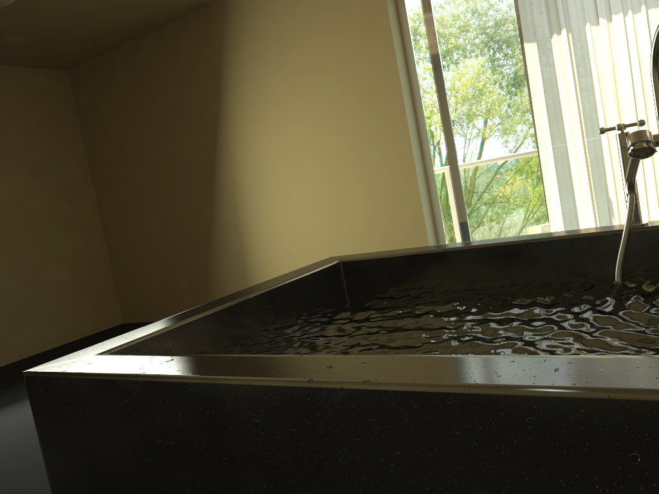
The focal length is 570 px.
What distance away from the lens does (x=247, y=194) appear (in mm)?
4831

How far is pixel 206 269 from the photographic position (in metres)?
5.24

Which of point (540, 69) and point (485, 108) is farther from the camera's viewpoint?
point (485, 108)

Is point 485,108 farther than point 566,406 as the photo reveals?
Yes

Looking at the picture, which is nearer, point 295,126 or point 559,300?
point 559,300

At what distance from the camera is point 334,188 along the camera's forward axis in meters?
4.36

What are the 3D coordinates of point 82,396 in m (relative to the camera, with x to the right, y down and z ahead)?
(-0.41, 0.26, 0.95)

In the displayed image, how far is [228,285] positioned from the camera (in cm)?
513

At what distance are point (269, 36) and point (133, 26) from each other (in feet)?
4.34

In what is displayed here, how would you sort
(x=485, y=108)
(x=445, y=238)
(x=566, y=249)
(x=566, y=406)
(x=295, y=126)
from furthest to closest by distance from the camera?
(x=295, y=126) > (x=445, y=238) > (x=485, y=108) > (x=566, y=249) > (x=566, y=406)

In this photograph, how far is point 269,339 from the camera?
1408 millimetres

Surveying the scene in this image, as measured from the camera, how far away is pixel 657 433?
49 cm

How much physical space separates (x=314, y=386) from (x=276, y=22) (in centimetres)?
416

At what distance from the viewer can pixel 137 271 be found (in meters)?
5.76

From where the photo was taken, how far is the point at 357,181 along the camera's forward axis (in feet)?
13.9

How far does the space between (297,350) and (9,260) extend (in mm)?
4756

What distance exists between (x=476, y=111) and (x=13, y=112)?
4193mm

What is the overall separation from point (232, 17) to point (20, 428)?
331 cm

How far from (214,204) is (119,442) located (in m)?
4.23

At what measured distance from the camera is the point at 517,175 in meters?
3.80

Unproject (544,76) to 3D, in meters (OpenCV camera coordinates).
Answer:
(1.29, -0.97, 3.42)

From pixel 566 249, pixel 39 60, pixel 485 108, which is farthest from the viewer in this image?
pixel 39 60

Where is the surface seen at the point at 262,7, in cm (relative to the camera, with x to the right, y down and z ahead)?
(-52, -180, 443)
